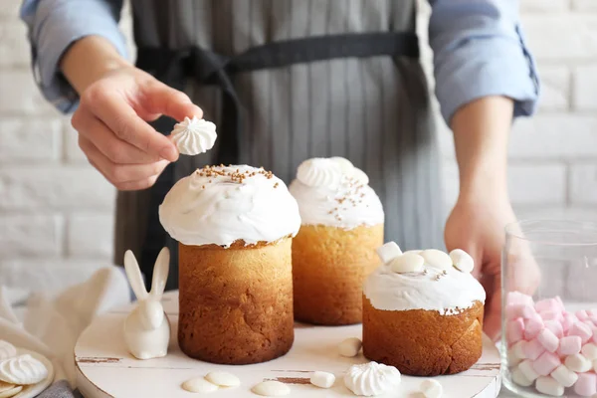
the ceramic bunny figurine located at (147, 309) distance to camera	89 centimeters.
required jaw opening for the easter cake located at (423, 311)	10 centimeters.
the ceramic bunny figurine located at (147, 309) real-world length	9 centimeters.
